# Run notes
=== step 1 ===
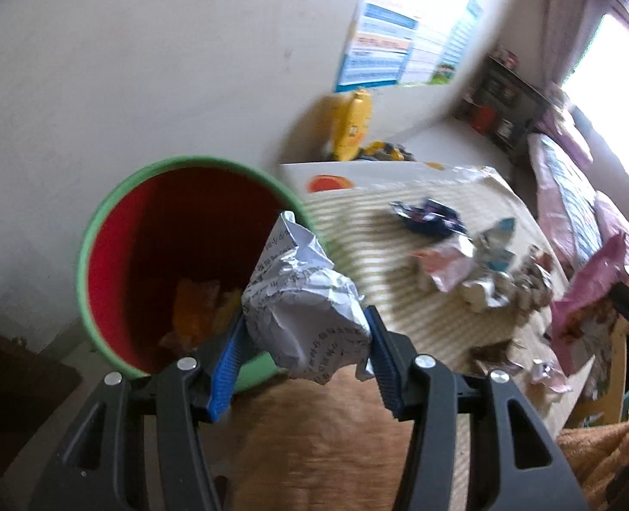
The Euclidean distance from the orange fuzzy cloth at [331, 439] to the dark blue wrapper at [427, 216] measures 0.266 m.
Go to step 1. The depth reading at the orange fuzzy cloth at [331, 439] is 0.121 m.
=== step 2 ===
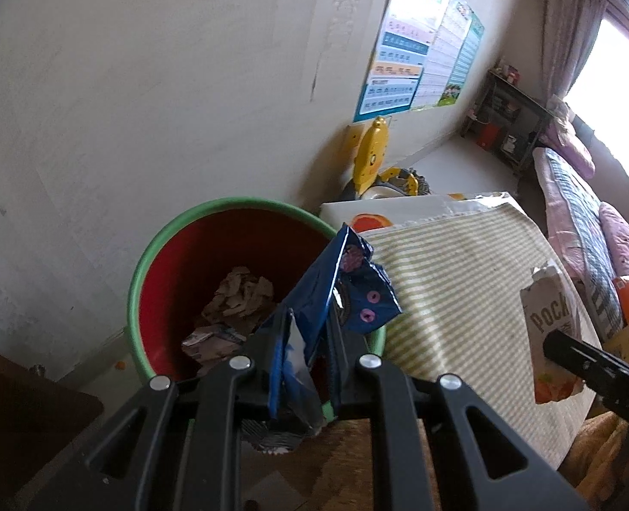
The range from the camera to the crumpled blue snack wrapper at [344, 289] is 0.145 m.
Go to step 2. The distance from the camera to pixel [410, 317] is 0.258 m.
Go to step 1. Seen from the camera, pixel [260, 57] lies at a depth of 0.385 m.
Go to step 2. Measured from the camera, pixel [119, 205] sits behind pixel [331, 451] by 0.170 m.
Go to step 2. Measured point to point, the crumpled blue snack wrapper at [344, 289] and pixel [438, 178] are 1.505 m apart.
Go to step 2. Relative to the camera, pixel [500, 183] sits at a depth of 1.620 m.
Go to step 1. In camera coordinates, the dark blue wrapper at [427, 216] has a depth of 0.300 m.
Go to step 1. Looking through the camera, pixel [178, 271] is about 0.353 m away.
